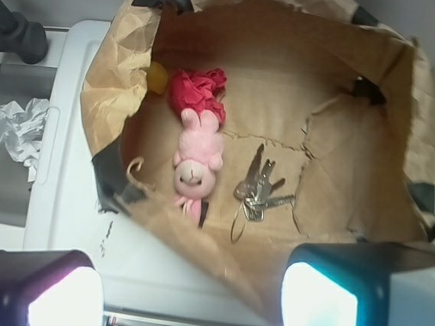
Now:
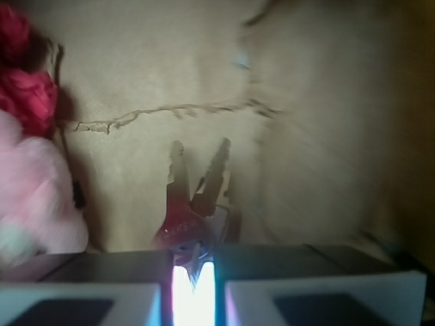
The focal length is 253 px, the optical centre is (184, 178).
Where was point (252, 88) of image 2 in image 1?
[306, 143]
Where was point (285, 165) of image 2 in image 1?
[311, 184]
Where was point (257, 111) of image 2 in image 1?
[306, 153]
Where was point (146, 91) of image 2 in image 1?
[256, 126]
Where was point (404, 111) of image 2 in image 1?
[374, 174]
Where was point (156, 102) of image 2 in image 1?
[259, 133]
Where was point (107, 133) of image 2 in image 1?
[232, 138]
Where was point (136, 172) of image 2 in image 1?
[238, 163]
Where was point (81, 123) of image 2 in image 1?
[221, 130]
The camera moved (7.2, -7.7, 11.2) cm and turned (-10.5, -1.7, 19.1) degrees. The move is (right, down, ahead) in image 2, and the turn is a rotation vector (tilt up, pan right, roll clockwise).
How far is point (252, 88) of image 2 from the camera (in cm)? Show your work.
Same point in image 1: (306, 143)
Lens distortion: small
Without the rotation = (306, 143) rotated by (10.5, 1.7, -19.1) degrees = (295, 51)
Parallax in x = 295 − 252 = 43 px
Pixels from centre = 295 − 184 = 111 px
Depth = (focal length × move right − pixels from centre × move ahead) / parallax = (253 × 7.2 − 111 × 11.2) / 43 = (1821.6 − 1243.2) / 43 = 578.4 / 43 = 13.5 cm
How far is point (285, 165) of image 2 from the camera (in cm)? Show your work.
Same point in image 1: (311, 184)
Lens distortion: small
Without the rotation = (311, 184) rotated by (10.5, 1.7, -19.1) degrees = (311, 92)
Parallax in y = 92 − 165 = -73 px
Pixels from centre = 92 − 178 = -86 px
Depth = (focal length × move down − pixels from centre × move ahead) / parallax = (253 × (-7.7) − (-86) × 11.2) / (-73) = (-1948.1 − (-963.2)) / (-73) = -984.9 / (-73) = 13.5 cm
